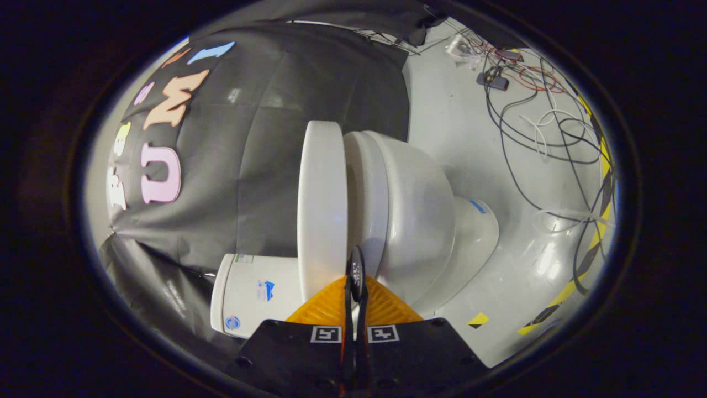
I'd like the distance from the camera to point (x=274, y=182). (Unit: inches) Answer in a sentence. Point (x=274, y=182) appears at a camera distance of 23.9 inches.
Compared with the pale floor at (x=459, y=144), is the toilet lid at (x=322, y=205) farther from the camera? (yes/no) no
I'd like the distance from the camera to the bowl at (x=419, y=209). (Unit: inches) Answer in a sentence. The bowl at (x=419, y=209) sits 6.1 inches from the camera.
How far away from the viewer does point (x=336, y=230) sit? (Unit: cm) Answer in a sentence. Point (x=336, y=230) sits 12.9 centimeters from the camera.
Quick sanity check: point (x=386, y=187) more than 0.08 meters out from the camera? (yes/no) yes
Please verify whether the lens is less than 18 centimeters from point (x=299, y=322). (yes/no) yes
